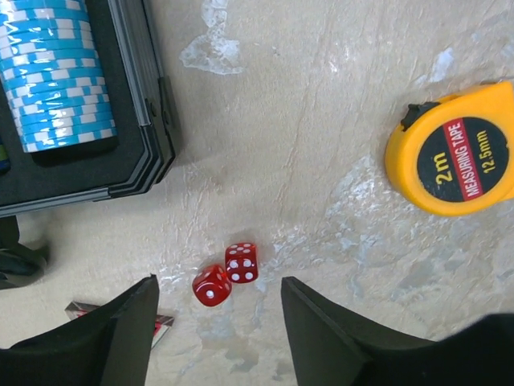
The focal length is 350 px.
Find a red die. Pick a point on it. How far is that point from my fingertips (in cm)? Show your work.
Where the fingertips would meet: at (219, 283), depth ≈ 14.6 cm
Red die: at (241, 252), depth ≈ 19.5 cm
Forward = object depth − fingertip depth = 19.5 − 14.6 = 4.9 cm
Right of the fingertips ≈ 1.1 cm
Down from the fingertips ≈ -0.5 cm
Total distance = √(forward² + right² + down²) = √(4.9² + 1.1² + (-0.5)²) = 5.0 cm
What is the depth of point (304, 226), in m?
0.20
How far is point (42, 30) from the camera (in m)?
0.12
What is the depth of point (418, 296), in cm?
20.3
